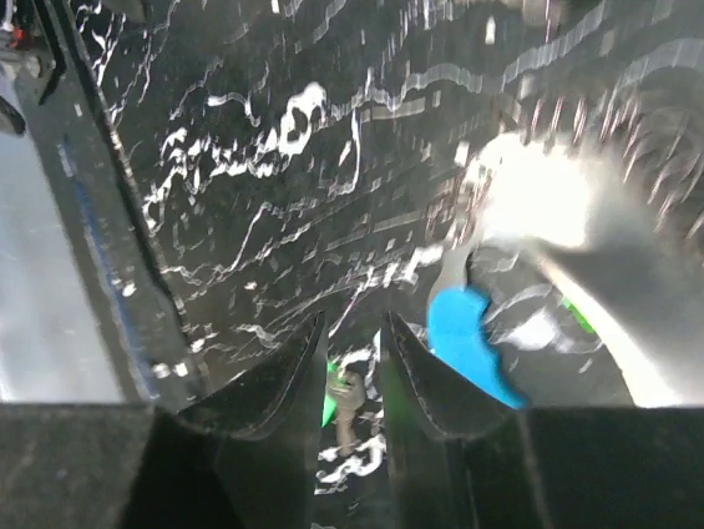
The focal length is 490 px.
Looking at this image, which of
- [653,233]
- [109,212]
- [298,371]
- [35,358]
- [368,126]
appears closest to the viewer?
[298,371]

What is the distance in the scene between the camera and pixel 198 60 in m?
0.307

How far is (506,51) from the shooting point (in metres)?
0.187

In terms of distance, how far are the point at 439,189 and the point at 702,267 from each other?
103 millimetres

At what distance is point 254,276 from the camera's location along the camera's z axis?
31.1 cm

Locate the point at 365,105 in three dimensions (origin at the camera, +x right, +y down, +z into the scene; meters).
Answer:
(0.007, -0.076, 0.233)

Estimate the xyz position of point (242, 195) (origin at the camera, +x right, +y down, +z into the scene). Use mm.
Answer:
(-68, -43, 304)

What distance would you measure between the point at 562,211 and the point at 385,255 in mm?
88

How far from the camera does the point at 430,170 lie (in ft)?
0.715

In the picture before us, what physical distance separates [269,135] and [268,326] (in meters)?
0.118

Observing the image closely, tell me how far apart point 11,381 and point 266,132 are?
0.678 meters

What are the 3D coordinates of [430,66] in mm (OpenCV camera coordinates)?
(34, -85, 208)

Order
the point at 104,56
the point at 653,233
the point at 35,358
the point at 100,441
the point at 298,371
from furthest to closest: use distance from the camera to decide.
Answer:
the point at 35,358 → the point at 104,56 → the point at 653,233 → the point at 298,371 → the point at 100,441

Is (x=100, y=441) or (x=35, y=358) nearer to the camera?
(x=100, y=441)

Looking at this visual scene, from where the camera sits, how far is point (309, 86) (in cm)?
25.3

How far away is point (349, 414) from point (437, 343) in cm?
8.3

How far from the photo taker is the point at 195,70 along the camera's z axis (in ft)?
1.019

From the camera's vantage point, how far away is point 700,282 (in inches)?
6.34

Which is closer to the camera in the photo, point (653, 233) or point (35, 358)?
point (653, 233)

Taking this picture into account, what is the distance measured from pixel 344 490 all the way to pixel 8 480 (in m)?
0.291

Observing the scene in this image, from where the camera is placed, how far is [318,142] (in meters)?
0.257

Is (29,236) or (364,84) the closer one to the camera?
(364,84)

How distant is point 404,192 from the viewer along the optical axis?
0.229 metres
